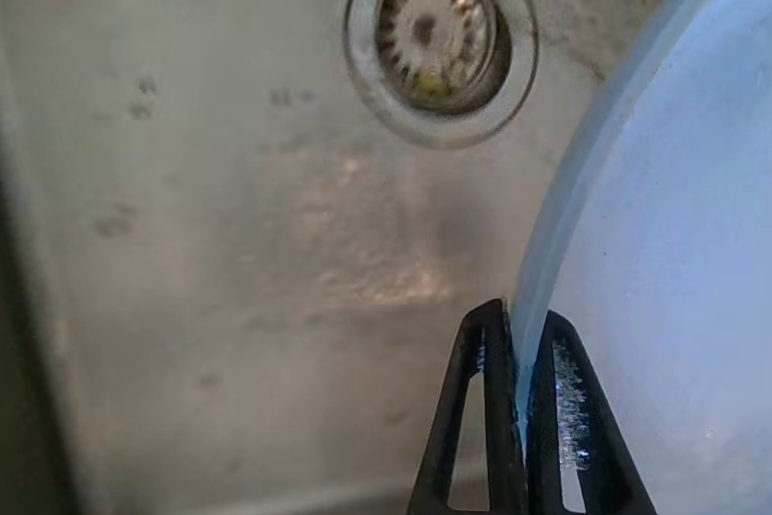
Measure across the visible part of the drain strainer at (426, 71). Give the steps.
Physical size ≈ 11.6 cm
Opposite edges: (351, 71), (533, 71)
Size in the image = 533 − 351 = 182 px
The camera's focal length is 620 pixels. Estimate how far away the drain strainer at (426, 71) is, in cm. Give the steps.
Depth = focal length × physical size / size in the image = 620 × 11.6 / 182 = 39.5 cm
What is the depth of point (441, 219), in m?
0.39
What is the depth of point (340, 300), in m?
0.38
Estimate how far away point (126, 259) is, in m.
0.33
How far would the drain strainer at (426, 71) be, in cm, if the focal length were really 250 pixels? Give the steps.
Depth = focal length × physical size / size in the image = 250 × 11.6 / 182 = 15.9 cm
